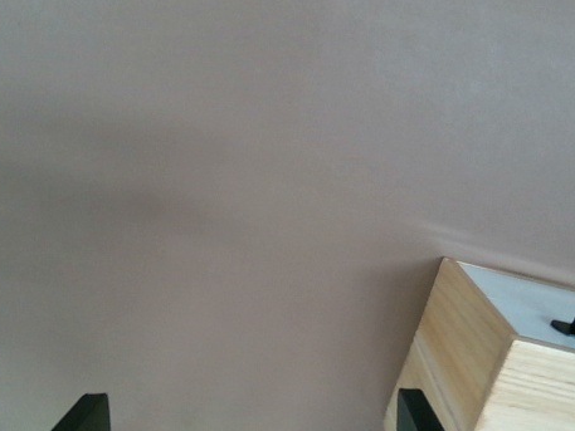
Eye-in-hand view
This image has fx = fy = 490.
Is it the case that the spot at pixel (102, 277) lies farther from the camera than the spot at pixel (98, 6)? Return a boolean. True
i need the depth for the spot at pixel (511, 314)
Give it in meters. 0.469
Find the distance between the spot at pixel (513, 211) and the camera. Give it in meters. 0.594
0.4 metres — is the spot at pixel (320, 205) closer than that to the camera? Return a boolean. False
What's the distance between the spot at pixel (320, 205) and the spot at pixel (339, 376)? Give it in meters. 0.242
